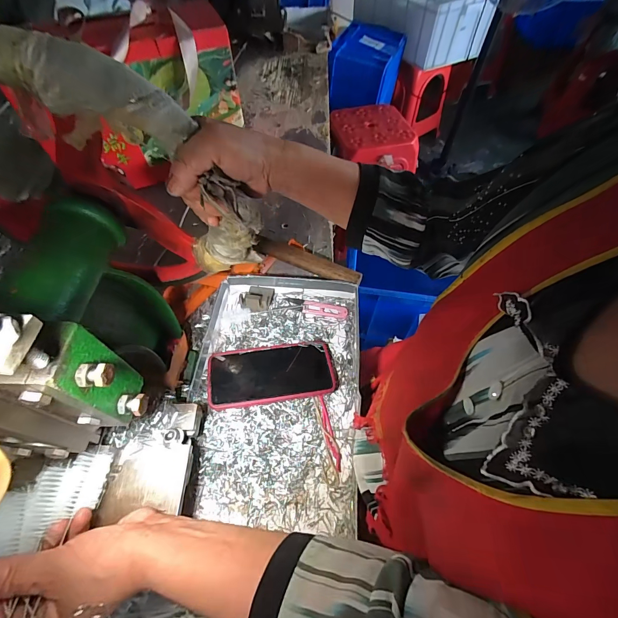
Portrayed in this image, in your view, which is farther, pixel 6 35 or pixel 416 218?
pixel 416 218

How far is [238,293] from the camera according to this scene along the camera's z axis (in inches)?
21.02

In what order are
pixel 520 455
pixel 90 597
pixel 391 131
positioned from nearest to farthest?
pixel 520 455 → pixel 90 597 → pixel 391 131

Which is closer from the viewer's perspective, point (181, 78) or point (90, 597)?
point (90, 597)

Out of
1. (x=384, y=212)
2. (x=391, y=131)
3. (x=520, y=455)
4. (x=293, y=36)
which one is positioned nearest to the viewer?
(x=520, y=455)

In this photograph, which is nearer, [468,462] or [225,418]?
[468,462]

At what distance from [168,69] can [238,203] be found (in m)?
0.420

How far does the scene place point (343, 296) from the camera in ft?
1.745

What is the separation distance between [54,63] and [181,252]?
192mm

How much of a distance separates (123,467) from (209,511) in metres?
0.106

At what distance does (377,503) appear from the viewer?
0.331 metres

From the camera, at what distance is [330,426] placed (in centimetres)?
42.7

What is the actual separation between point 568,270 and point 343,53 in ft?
4.575

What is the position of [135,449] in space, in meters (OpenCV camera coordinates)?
(-0.177, 0.142, 0.349)

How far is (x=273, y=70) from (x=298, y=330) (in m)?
0.903

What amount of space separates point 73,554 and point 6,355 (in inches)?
7.62

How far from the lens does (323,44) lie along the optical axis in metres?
0.998

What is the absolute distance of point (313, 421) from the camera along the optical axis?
42.8 centimetres

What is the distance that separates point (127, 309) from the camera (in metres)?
0.387

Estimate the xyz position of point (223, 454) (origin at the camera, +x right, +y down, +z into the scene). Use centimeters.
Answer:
(-10.0, 16.9, 39.8)

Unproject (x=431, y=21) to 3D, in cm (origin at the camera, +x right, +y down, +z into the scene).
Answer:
(51.2, -120.6, 130.5)

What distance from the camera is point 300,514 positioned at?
1.239 feet

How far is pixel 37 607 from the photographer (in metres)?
0.253
